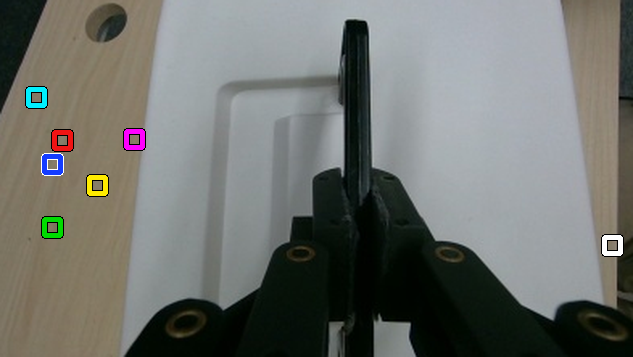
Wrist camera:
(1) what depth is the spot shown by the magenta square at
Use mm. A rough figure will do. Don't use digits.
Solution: three hundred fifty-three millimetres
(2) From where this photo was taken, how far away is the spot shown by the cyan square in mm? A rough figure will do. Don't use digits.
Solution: three hundred eighty-three millimetres
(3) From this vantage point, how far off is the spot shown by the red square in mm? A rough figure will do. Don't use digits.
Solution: three hundred sixty-five millimetres
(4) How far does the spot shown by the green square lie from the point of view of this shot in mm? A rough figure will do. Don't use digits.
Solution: three hundred forty-five millimetres
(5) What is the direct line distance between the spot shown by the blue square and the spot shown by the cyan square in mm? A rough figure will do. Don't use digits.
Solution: eighty-six millimetres
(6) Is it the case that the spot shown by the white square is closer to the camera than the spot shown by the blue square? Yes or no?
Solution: yes
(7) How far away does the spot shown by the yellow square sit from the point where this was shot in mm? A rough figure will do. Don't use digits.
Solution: three hundred forty-eight millimetres
